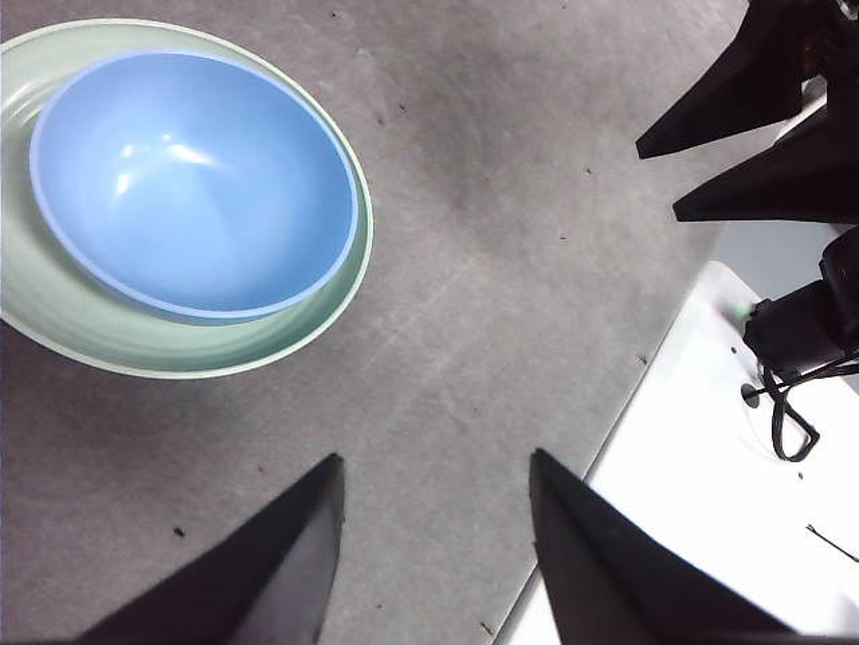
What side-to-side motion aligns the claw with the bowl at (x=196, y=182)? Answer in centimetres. Left 11.9 centimetres.
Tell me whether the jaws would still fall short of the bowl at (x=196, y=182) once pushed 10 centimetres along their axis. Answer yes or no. Yes.
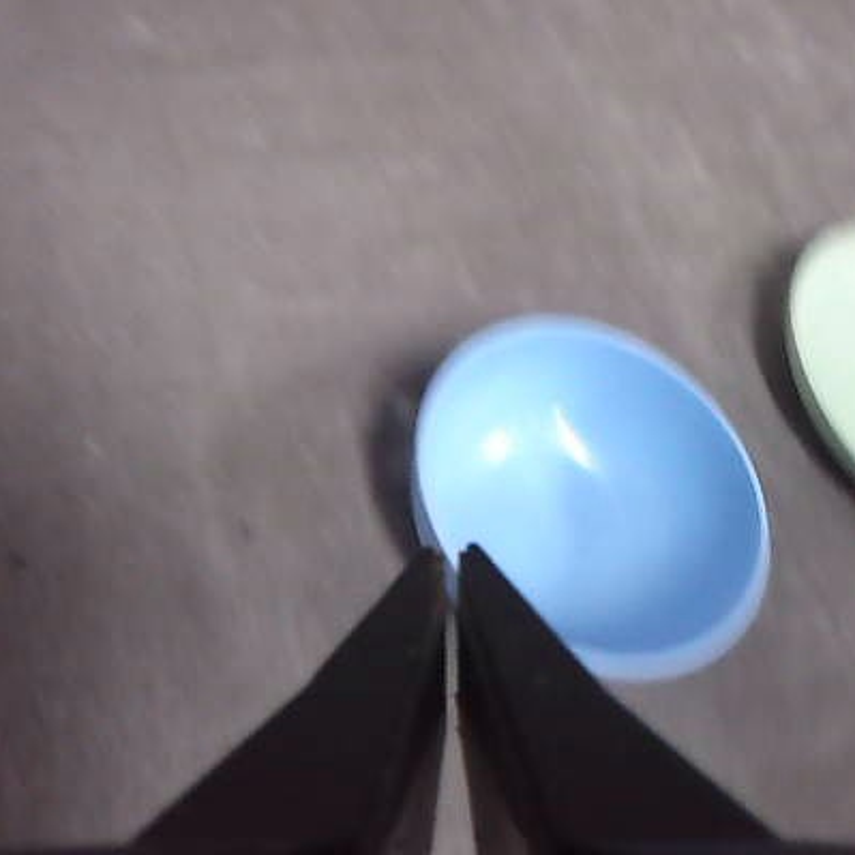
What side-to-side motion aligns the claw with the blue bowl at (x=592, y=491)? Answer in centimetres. Right 5.6 centimetres.
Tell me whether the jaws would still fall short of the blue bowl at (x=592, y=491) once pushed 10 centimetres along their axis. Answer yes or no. Yes.
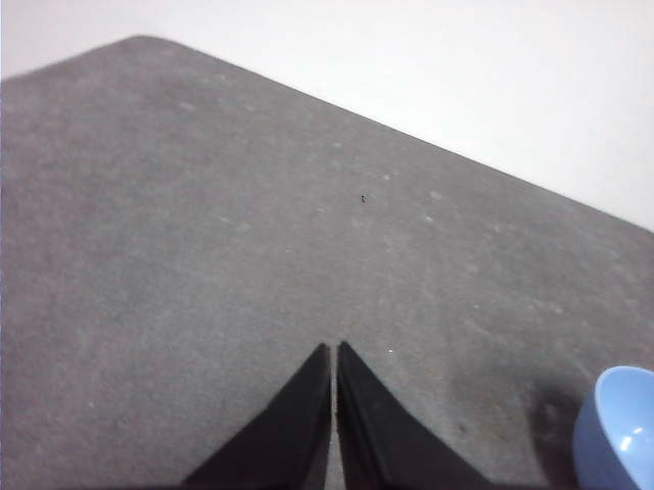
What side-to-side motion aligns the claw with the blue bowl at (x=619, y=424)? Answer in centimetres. Right 18.1 centimetres.
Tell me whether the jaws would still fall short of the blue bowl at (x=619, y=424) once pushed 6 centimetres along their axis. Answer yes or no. Yes.
